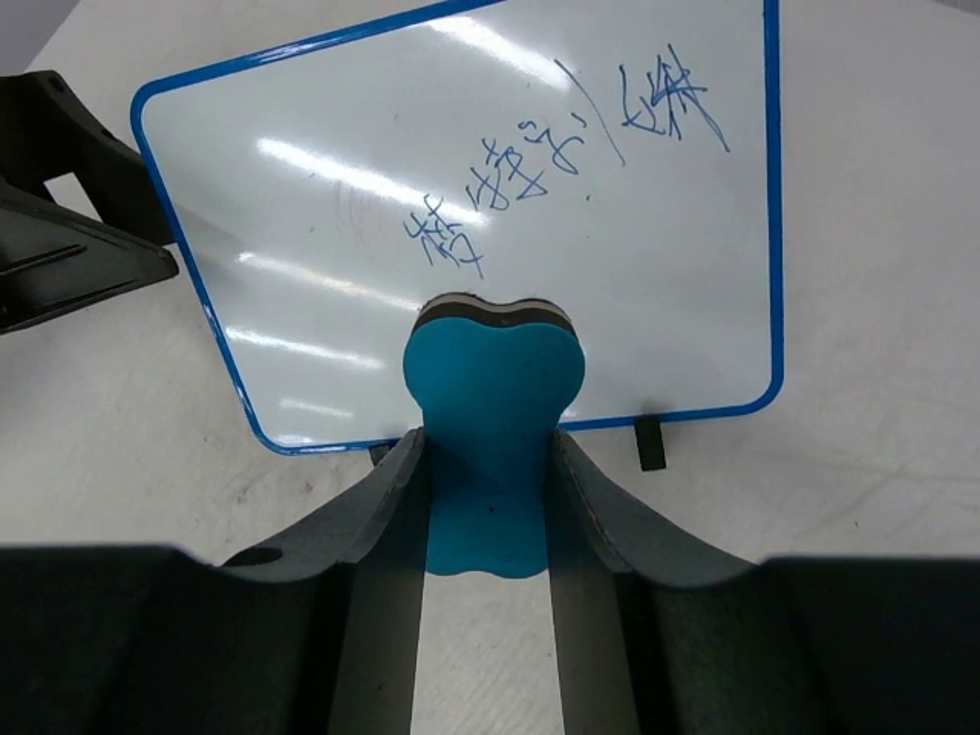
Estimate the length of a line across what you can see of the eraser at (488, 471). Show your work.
Physical span ≈ 7.1 cm
Edges: (484, 572), (496, 304)
Span in pixels = sqrt((496 - 484)^2 + (572 - 304)^2) = 268 px
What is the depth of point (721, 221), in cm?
28.2
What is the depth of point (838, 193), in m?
0.357
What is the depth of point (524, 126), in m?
0.274
